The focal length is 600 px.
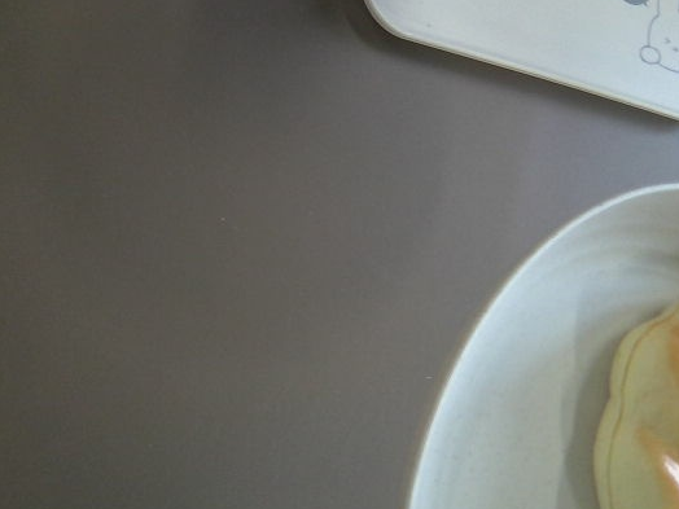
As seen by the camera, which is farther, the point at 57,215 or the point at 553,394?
the point at 57,215

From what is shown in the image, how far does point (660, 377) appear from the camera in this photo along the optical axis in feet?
0.599

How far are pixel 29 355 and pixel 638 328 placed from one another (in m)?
0.267

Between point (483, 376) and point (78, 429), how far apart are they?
222 mm

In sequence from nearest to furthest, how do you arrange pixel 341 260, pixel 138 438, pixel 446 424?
pixel 446 424
pixel 138 438
pixel 341 260

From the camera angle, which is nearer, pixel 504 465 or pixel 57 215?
pixel 504 465

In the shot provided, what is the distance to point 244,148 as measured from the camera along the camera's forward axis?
12.72 inches

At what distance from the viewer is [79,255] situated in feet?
0.981

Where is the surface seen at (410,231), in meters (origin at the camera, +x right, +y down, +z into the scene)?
(0.043, -0.014, 0.363)

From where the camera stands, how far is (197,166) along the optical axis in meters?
0.316

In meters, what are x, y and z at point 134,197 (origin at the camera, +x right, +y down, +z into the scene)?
(-0.103, -0.029, 0.306)

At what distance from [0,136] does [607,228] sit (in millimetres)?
264

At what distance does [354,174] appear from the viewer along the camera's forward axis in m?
0.347

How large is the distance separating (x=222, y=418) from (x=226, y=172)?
0.133m

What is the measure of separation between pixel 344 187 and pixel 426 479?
206 mm

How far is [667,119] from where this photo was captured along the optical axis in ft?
1.408

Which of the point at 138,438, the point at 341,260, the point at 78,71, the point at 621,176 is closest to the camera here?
the point at 78,71

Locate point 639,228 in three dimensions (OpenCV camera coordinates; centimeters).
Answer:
(9.4, -0.8, 18.6)

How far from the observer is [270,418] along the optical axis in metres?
0.341

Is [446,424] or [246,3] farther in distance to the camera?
[246,3]

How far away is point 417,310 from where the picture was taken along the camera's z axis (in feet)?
1.211

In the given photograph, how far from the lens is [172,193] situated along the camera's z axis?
0.312m

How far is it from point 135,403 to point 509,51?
30.1 centimetres
